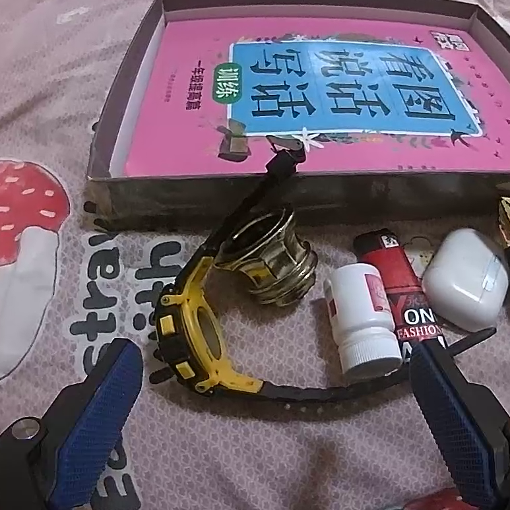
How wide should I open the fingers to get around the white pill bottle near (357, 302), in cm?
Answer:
Roughly 2.6 centimeters
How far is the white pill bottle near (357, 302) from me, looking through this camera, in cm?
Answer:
Roughly 16.8 centimeters
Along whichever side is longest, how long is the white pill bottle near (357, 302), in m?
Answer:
Roughly 0.051 meters
